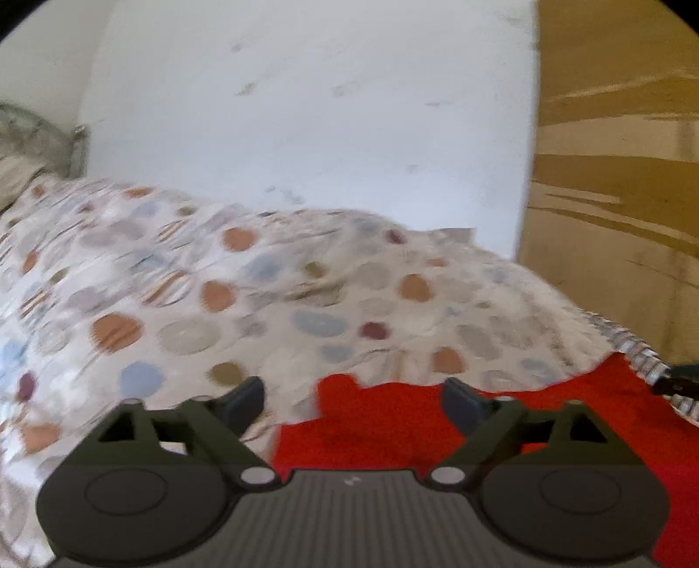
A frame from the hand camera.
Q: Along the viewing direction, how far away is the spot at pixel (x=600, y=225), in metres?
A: 0.903 m.
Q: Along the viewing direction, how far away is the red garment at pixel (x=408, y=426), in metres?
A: 0.236 m.
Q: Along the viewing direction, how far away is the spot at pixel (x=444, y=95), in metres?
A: 1.224 m.
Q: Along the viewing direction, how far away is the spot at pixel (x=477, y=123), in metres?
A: 1.275 m.
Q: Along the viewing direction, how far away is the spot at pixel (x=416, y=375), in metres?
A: 0.330 m.
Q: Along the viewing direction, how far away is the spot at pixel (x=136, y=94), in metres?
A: 1.069 m.
